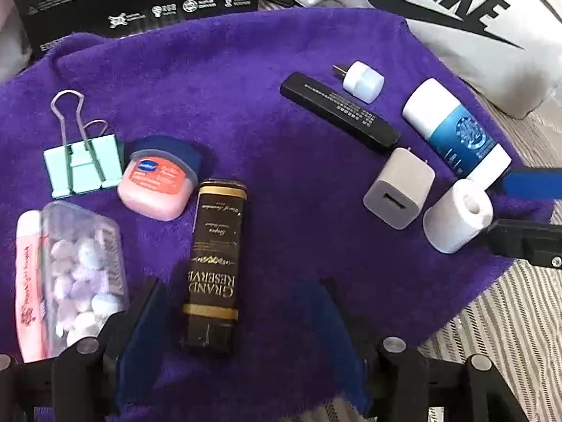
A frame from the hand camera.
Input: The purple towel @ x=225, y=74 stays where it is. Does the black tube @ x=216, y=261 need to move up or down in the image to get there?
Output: up
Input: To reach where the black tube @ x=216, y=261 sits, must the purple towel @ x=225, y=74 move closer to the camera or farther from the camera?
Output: closer
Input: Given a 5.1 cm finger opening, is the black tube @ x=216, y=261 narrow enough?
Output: Yes.
